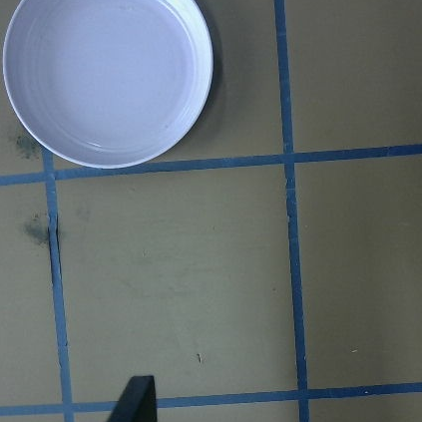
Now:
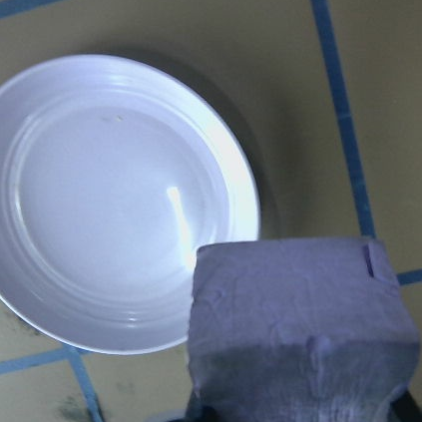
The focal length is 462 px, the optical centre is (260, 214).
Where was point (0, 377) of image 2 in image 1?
out of view
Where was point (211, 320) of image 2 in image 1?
moved
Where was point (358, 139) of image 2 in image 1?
[288, 50]
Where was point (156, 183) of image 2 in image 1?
[145, 55]
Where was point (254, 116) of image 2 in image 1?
[221, 23]
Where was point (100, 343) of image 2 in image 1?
[76, 157]
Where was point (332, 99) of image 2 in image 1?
[274, 21]
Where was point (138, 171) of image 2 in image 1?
[134, 44]
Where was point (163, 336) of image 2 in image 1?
[124, 161]
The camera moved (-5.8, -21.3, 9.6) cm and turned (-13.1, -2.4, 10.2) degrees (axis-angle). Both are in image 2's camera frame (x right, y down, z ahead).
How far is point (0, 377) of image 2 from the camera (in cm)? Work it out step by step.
In image 1: out of view, so can't triangulate
Estimated depth ≈ 36.6 cm
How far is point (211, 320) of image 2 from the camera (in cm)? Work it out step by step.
In image 1: it moved, so can't triangulate
Estimated depth ≈ 12.9 cm
